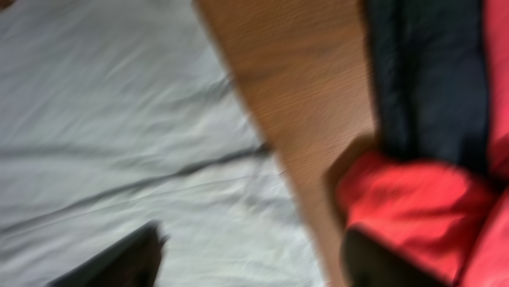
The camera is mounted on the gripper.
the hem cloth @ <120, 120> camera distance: 21.8 centimeters
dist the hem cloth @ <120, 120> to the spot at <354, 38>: 19.7 centimeters
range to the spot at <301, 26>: 18.6 centimeters
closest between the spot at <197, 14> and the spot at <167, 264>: the spot at <197, 14>
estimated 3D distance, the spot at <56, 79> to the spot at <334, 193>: 25.5 centimeters
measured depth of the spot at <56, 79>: 21.2 centimeters
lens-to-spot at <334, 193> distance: 22.7 centimeters
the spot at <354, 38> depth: 18.6 centimeters
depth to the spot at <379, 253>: 7.0 centimeters
